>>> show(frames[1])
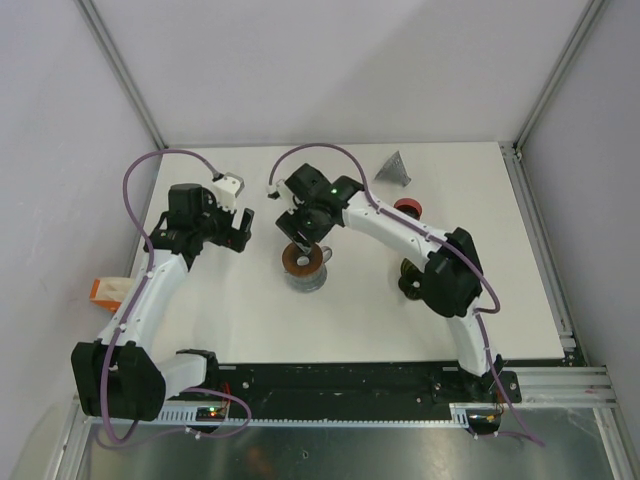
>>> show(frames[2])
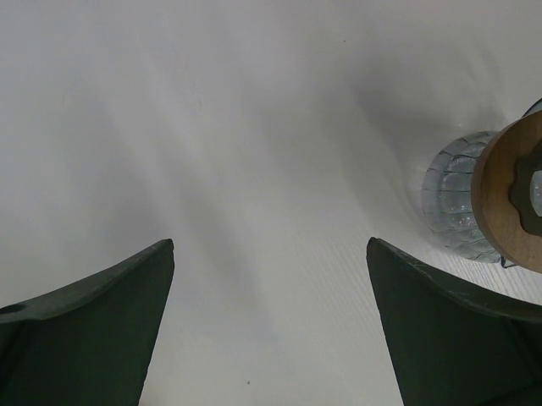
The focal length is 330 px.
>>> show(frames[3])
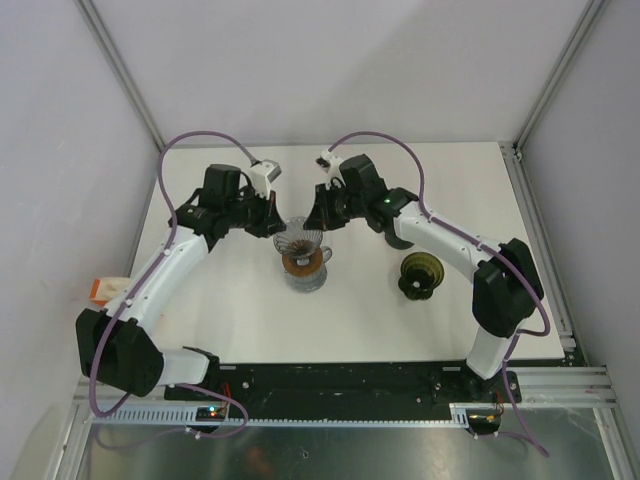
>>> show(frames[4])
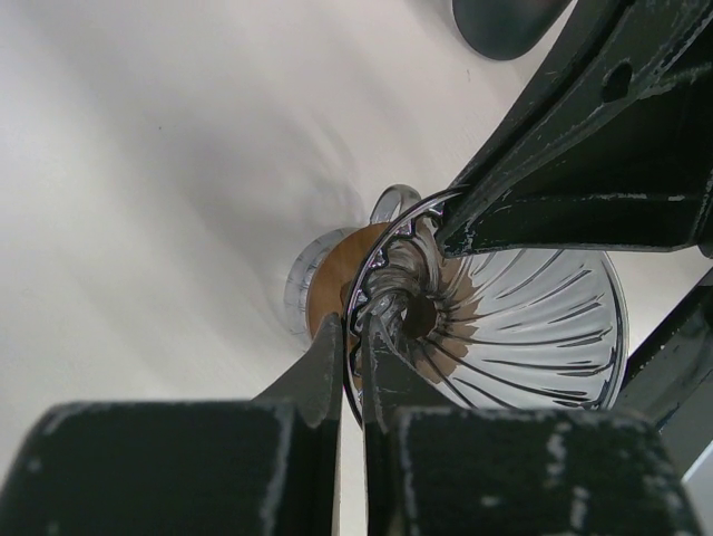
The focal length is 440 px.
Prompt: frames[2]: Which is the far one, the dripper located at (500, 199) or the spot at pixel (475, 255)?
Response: That would be the spot at pixel (475, 255).

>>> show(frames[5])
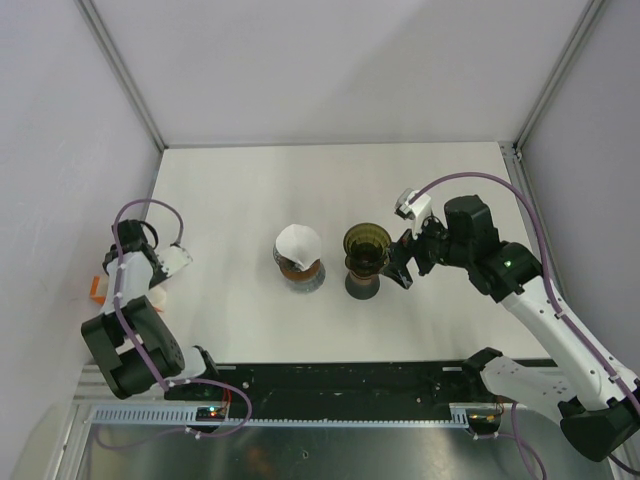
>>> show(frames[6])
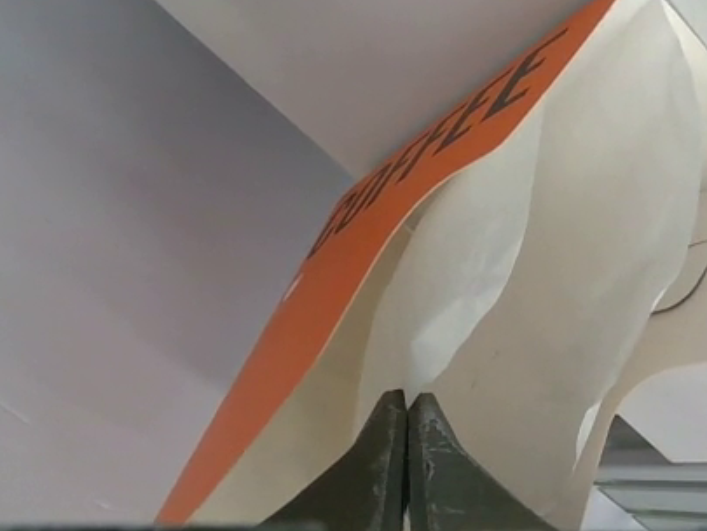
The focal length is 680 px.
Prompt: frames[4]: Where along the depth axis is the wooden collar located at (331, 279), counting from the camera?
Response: 23.6 centimetres.

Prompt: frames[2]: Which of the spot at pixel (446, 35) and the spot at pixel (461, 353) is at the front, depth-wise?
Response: The spot at pixel (461, 353) is closer to the camera.

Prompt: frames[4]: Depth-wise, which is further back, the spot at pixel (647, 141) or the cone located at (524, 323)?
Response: That's the cone located at (524, 323).

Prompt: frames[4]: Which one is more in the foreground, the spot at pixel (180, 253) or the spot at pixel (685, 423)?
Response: That would be the spot at pixel (180, 253).

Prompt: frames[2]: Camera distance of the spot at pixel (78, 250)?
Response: The spot at pixel (78, 250) sits about 33.0 centimetres away.

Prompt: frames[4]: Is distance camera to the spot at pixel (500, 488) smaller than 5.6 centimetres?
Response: Yes

